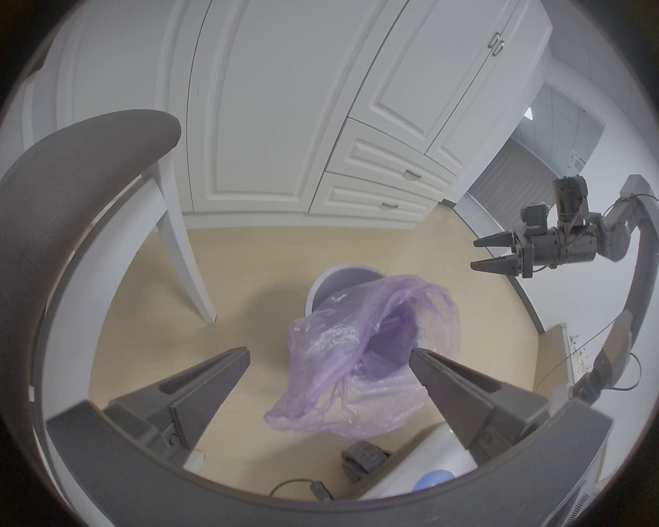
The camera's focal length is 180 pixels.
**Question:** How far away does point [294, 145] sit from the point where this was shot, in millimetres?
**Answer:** Close to 433 millimetres.

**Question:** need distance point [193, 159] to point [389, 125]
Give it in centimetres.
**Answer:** Best guess: 58 centimetres.

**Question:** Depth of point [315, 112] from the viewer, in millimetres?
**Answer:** Its depth is about 373 millimetres.

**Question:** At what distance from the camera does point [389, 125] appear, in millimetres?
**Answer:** That's 462 millimetres.

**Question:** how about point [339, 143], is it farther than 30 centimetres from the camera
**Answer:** Yes

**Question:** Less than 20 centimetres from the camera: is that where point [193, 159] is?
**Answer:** No

